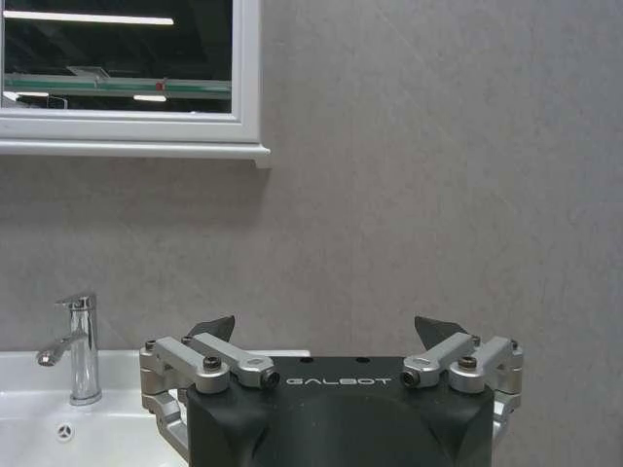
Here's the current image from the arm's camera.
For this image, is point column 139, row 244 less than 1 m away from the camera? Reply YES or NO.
YES
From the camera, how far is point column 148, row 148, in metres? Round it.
0.63 m
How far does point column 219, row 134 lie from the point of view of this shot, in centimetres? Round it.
64 cm
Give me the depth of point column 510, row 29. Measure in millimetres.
796 mm
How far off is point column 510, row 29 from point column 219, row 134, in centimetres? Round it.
66 cm
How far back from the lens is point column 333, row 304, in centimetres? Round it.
77 cm
